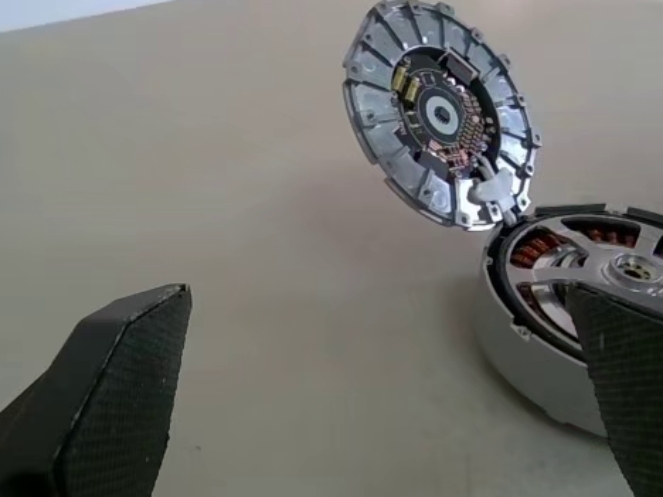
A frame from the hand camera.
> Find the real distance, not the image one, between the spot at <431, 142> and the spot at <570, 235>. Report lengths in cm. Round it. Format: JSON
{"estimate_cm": 6}
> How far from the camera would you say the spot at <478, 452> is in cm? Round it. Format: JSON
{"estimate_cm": 16}
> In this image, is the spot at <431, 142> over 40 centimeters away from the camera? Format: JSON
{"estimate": false}
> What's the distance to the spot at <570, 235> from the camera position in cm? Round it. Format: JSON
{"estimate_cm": 19}
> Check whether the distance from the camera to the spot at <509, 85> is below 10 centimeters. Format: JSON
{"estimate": false}
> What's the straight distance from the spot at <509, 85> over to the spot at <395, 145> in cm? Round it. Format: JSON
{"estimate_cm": 4}
